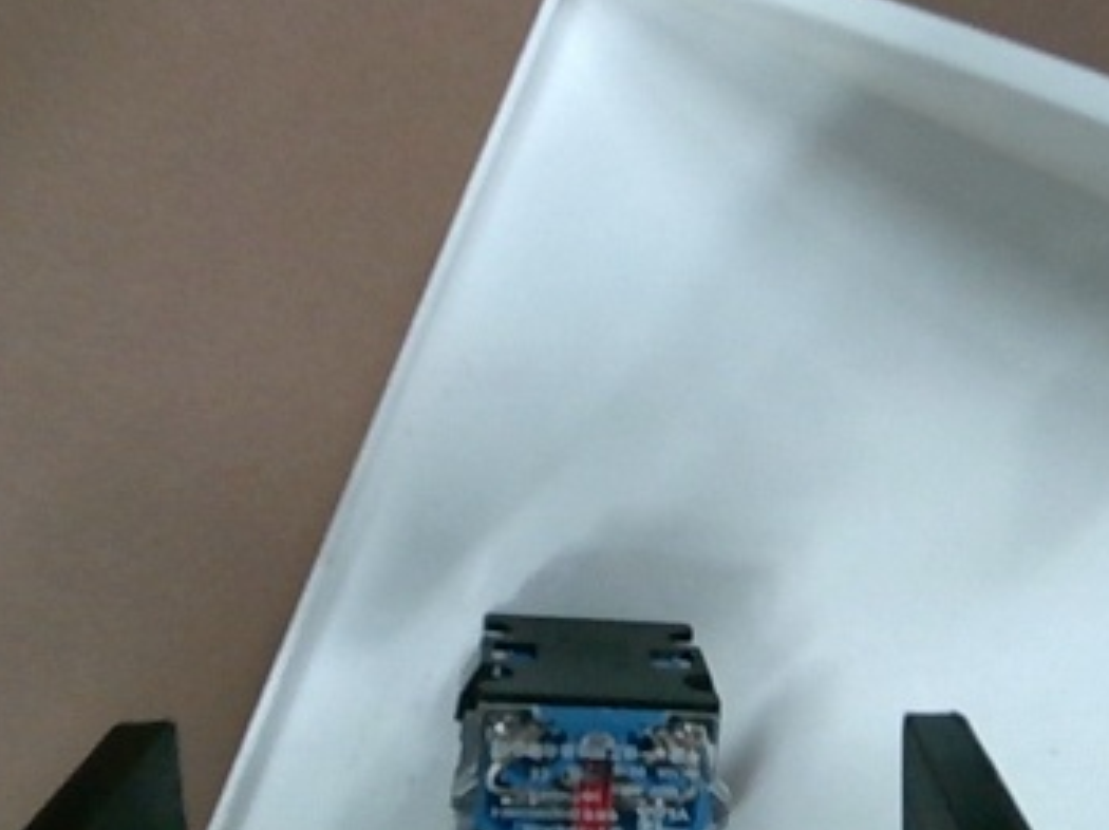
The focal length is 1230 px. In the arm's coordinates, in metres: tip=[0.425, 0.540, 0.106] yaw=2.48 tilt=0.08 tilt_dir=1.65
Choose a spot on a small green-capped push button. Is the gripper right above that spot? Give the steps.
Small green-capped push button: pixel (587, 815)
Spot straight below the gripper: (541, 739)
Gap right in the picture ≈ 0.006 m
Gap up in the picture ≈ -0.008 m
Picture right, in the arm's axes = (cos(yaw), sin(yaw)) = (cos(2.48), sin(2.48)) = (-0.789, 0.614)
Picture up, in the arm's axes = (-sin(yaw), cos(yaw)) = (-0.614, -0.789)
Move = gap right × picture right + gap up × picture up = 0.006 × (-0.789, 0.614) + (-0.008) × (-0.614, -0.789) = (0.000, 0.010) m
Target = tip + move = (0.425, 0.540) + (0.000, 0.010) = (0.425, 0.550) m
Length of the move = √(0.000² + 0.010²) = 0.010 m
Lined up (within 0.02 m)? 0.010 < 0.02, so yes
